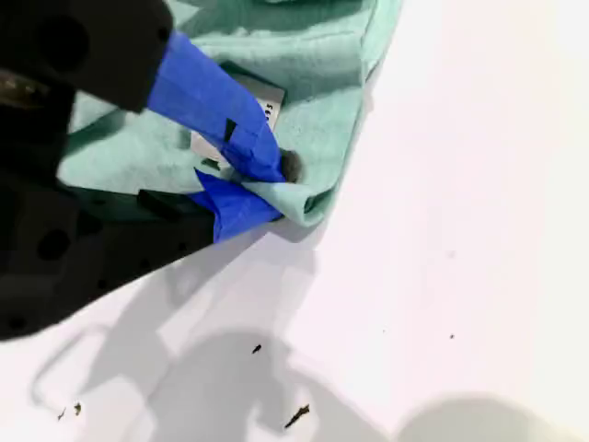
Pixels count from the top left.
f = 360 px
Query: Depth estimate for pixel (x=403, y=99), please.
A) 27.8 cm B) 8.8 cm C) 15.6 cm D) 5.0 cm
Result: B
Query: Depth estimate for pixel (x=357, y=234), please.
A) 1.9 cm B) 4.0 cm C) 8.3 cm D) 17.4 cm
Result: C
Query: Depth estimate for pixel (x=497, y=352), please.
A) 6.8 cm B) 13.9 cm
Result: A
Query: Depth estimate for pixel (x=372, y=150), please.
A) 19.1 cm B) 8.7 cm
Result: B
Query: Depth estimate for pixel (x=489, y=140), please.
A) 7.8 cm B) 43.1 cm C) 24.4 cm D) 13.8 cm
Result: A
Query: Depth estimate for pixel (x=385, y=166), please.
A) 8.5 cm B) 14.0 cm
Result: A
